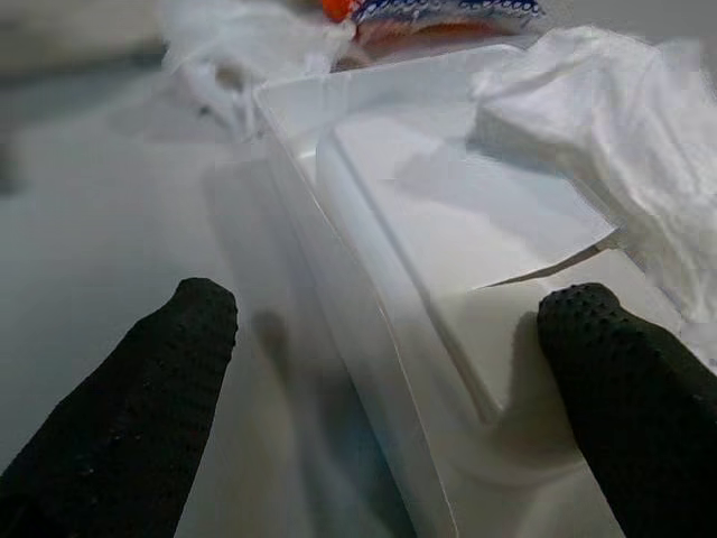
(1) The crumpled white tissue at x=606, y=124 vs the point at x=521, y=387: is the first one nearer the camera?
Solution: No.
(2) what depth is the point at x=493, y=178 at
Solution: 128 millimeters.
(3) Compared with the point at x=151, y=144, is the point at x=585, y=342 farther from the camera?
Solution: No.
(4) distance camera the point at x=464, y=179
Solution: 128 millimeters.
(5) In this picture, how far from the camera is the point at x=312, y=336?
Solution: 117 millimeters.
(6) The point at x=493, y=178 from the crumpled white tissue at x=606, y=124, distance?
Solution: 32 millimeters.
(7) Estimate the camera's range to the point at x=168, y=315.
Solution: 78 millimeters.
